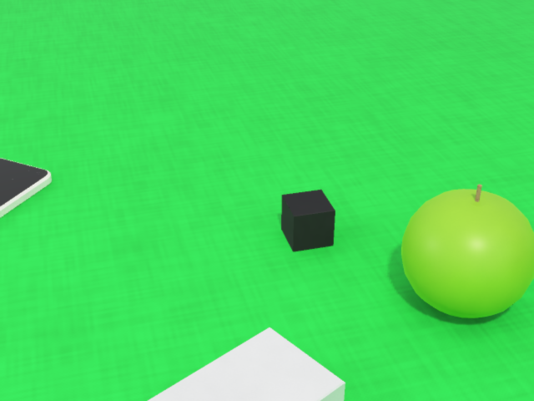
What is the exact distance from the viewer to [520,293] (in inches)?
16.60

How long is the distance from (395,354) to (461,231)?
0.259 feet

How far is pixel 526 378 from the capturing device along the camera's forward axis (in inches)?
15.96

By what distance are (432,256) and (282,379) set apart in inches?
4.42

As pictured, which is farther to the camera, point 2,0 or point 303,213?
point 2,0

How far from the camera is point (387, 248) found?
1.676ft

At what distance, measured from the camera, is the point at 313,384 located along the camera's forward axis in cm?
36.9

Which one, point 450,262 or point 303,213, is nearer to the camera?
point 450,262

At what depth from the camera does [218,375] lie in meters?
0.374

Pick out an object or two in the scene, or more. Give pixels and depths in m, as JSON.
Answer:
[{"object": "block", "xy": [307, 220], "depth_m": 0.496}]

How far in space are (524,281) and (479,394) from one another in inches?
2.73

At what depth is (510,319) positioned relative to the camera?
447 millimetres

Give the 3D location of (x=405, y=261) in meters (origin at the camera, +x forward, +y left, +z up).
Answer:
(0.438, -0.082, -0.036)

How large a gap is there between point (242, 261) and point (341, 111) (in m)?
0.257

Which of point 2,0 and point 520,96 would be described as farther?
point 2,0

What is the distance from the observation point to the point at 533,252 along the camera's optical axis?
41.9 centimetres

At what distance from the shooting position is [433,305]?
434 mm

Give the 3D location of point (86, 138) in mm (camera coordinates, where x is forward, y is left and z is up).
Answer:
(655, 159, 55)
